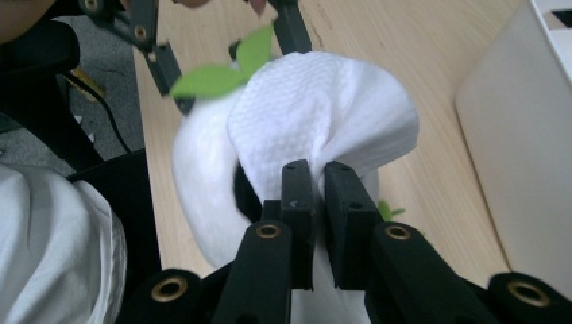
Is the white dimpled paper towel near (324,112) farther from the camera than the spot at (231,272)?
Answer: yes
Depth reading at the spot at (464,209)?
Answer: The camera is 0.314 m from the spot at (464,209).
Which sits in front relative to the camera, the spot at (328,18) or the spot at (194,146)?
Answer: The spot at (194,146) is in front.
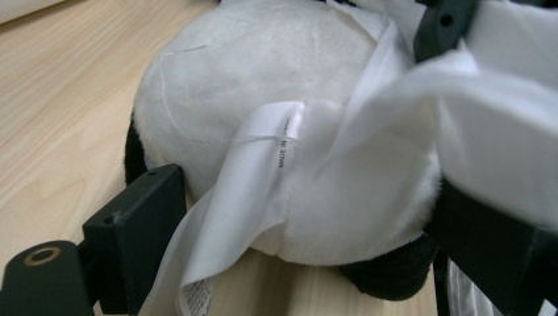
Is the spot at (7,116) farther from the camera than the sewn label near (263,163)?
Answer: yes
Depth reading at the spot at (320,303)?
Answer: The camera is 0.166 m from the spot at (320,303).
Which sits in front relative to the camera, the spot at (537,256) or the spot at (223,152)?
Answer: The spot at (537,256) is in front.
